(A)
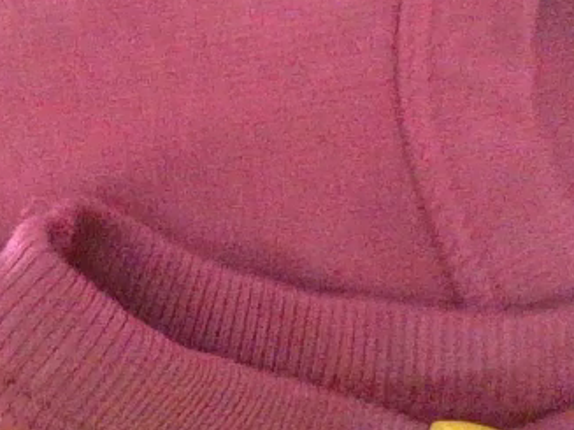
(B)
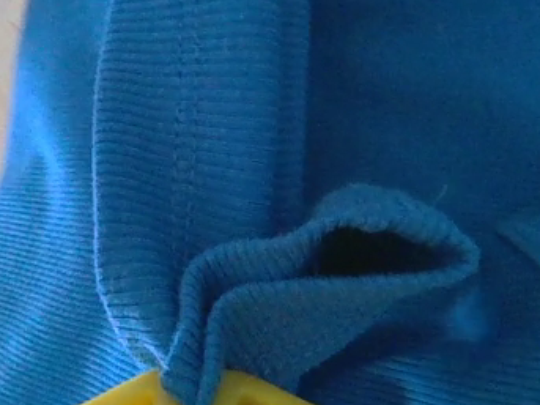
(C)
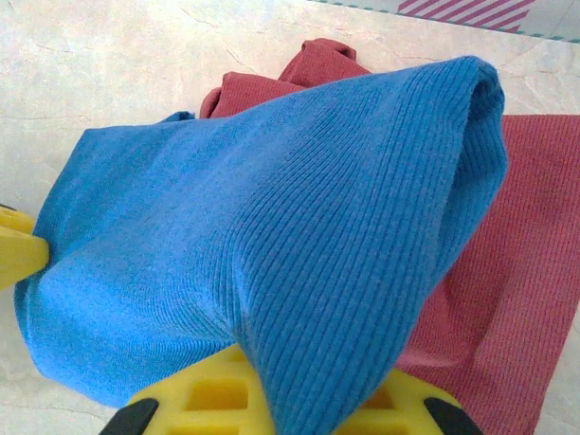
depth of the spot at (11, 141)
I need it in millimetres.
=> 289 mm
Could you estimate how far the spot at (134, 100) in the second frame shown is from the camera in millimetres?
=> 104 mm
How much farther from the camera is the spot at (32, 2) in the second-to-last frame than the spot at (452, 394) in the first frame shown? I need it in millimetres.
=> 94 mm
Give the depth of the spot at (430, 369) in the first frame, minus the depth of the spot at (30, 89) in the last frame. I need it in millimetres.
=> -193 mm
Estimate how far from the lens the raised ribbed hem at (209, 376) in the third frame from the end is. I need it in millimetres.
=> 96 mm
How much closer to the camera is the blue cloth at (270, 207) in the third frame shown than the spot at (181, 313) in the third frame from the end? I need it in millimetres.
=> 26 mm
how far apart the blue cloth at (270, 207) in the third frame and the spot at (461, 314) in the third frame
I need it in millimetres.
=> 118 mm
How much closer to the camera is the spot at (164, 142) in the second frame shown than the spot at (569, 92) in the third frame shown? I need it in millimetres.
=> 143 mm
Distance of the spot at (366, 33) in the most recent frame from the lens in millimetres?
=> 278 mm
